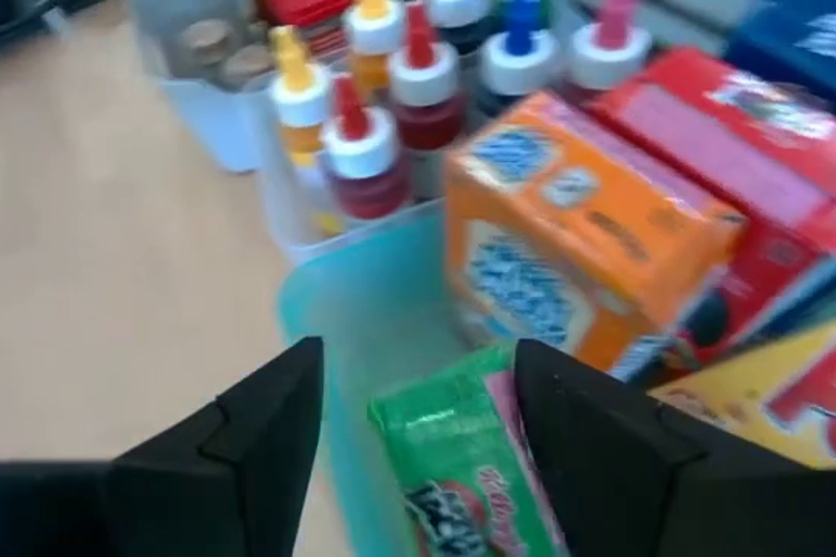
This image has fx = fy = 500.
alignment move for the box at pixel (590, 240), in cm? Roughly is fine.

4 centimeters to the right, 2 centimeters up

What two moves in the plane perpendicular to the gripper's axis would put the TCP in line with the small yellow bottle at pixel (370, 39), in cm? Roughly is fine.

1 centimeter to the left, 8 centimeters up

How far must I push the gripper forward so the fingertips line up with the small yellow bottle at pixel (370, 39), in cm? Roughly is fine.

17 centimeters

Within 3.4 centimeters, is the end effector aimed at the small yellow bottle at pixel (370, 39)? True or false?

false

